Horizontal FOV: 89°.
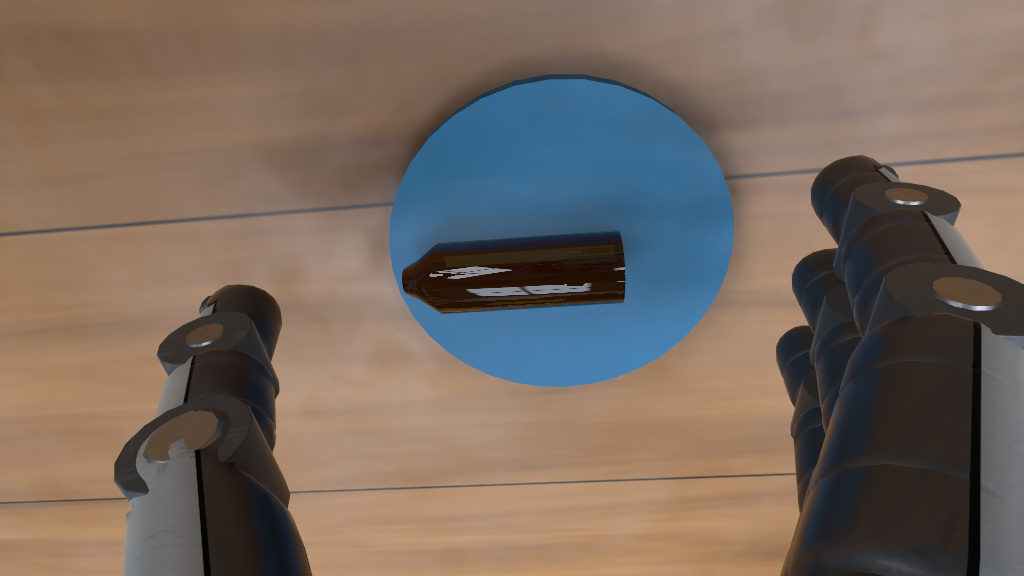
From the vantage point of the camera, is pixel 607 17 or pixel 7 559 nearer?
pixel 607 17

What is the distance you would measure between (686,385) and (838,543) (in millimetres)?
169

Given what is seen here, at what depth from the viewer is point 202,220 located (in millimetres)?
175

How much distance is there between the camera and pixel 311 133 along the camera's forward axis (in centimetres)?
15.9

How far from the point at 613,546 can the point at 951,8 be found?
0.25 meters

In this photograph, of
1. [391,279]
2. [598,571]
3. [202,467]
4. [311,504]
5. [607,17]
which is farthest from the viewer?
[598,571]

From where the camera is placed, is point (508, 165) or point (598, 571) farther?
point (598, 571)

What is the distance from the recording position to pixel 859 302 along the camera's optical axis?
3.17 inches

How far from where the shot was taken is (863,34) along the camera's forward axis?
0.460ft

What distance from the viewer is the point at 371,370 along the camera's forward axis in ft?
0.68

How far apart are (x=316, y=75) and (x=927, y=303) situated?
0.15 meters

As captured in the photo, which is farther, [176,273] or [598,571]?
[598,571]

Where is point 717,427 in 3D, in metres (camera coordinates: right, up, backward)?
(0.086, -0.058, -0.217)

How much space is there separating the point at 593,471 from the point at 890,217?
176mm

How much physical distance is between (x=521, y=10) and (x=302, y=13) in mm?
59

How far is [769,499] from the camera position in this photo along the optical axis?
240 millimetres

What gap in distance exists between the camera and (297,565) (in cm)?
7.3

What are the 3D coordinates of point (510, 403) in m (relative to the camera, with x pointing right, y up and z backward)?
(-0.001, -0.047, -0.214)

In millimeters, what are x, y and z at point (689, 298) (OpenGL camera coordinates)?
(60, -4, -176)

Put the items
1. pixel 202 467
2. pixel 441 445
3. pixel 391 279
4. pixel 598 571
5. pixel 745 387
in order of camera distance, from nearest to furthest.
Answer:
pixel 202 467 < pixel 391 279 < pixel 745 387 < pixel 441 445 < pixel 598 571

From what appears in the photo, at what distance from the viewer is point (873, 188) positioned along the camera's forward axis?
9.8 centimetres

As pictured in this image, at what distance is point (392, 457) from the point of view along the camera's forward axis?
0.23 metres

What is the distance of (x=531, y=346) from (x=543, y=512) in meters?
0.11
